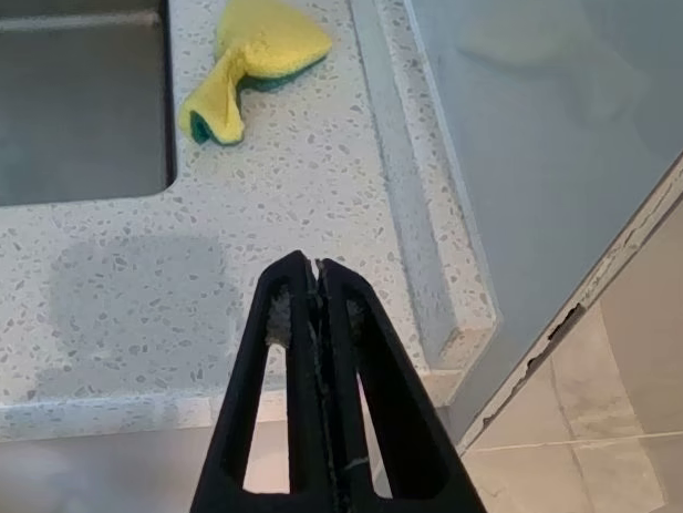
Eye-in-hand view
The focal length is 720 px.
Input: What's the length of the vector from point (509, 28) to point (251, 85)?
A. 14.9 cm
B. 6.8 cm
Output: A
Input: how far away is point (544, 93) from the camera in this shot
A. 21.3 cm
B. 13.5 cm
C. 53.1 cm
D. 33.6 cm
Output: A
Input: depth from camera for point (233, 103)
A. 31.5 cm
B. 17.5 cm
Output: A
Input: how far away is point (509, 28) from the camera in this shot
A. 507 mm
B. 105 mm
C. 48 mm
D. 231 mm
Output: D
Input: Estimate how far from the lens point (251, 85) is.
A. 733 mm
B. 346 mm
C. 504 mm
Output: B
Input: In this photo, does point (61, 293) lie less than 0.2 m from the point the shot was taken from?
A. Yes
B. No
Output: B
